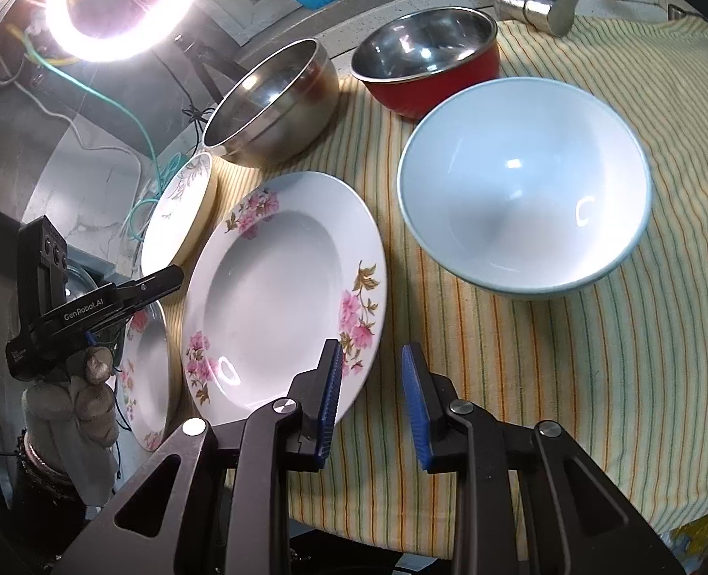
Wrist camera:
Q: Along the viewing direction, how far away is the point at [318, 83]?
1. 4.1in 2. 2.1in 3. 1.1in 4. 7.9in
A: 4
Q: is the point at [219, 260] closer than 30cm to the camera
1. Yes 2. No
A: 1
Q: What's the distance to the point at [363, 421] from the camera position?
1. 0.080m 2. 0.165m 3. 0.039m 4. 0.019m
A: 2
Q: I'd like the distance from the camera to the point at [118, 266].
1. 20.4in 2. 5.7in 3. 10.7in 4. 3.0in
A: 1
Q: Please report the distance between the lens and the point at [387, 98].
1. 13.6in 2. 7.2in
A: 2
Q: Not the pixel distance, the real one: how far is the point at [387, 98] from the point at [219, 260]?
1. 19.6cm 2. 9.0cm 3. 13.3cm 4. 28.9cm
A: 1
